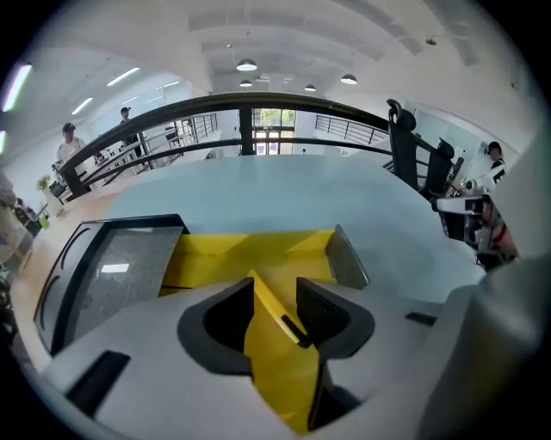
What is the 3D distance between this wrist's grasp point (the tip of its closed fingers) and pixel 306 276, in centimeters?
5.7

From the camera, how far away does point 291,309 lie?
0.125 metres

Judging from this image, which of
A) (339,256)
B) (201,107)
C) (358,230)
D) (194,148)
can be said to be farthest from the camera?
(194,148)

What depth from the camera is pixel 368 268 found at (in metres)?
0.167

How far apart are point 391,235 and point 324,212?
0.509 ft

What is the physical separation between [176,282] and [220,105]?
654 mm

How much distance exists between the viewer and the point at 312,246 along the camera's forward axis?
0.571 feet

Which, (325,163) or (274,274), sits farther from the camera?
(325,163)

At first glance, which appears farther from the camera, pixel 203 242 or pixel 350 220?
pixel 350 220

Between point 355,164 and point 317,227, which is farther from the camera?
point 355,164

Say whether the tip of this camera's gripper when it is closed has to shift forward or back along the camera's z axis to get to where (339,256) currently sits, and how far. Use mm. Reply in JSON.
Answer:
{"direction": "forward", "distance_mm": 36}

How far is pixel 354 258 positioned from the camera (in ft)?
0.393

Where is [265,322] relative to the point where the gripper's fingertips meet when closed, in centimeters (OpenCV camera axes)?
(-1.8, 5.8, 0.6)

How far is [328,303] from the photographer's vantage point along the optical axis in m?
0.065

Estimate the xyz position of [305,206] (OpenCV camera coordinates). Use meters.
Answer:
(0.063, -0.023, 0.267)

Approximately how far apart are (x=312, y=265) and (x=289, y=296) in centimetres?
5.1

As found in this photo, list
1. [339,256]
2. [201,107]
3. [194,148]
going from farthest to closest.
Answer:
[194,148] > [201,107] > [339,256]

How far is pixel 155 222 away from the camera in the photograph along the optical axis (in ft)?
0.404

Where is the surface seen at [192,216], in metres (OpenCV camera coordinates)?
(-0.160, -0.002, 0.229)

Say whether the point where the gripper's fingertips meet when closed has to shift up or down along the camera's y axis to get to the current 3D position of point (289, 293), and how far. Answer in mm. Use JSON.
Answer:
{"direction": "down", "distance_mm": 35}

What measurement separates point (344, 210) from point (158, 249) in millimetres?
322

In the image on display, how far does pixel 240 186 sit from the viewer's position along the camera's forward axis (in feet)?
1.035

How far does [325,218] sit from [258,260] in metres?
0.151

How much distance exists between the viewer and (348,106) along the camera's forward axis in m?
0.509

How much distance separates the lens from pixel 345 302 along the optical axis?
0.200ft

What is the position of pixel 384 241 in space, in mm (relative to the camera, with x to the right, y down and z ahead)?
(210, 47, 205)

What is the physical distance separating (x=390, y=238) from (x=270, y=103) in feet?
2.162
